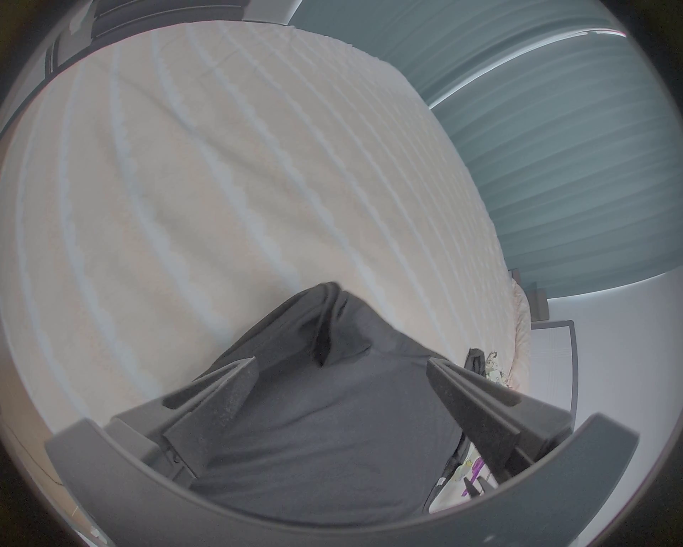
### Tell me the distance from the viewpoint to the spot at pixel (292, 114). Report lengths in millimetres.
205 mm

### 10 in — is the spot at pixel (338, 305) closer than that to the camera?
yep

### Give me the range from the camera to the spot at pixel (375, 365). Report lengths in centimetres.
20.2 cm

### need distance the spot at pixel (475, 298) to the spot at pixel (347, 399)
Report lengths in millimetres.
467 mm

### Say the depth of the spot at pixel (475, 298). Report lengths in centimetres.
44.9 cm

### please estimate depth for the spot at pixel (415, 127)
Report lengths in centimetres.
46.6 cm

